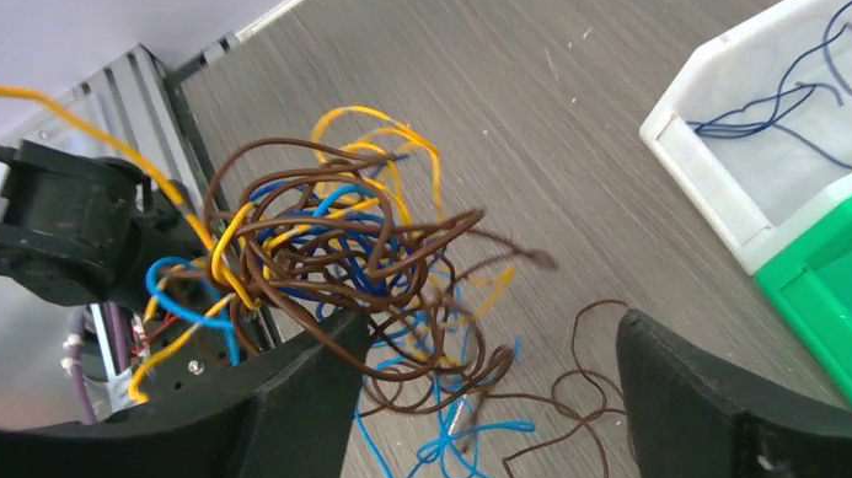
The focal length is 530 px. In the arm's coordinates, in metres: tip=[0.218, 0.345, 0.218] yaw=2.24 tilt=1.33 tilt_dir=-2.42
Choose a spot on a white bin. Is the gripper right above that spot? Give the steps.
White bin: at (764, 187)
Where the gripper would land: (569, 423)
Error right in the picture ~ 0.139 m
Error up in the picture ~ 0.141 m
Picture right, in the arm's axes = (cos(yaw), sin(yaw)) = (cos(2.24), sin(2.24)) = (-0.620, 0.784)
Picture up, in the arm's axes = (-sin(yaw), cos(yaw)) = (-0.784, -0.620)
Move = error right * picture right + error up * picture up = 0.139 * (-0.620, 0.784) + 0.141 * (-0.784, -0.620) = (-0.197, 0.022) m
Goal = tip + move = (0.218, 0.345) + (-0.197, 0.022) = (0.021, 0.367) m
Distance to move = sqrt((-0.197)**2 + 0.022**2) = 0.198 m
Lined up (within 0.02 m)? 0.198 >= 0.02, so no
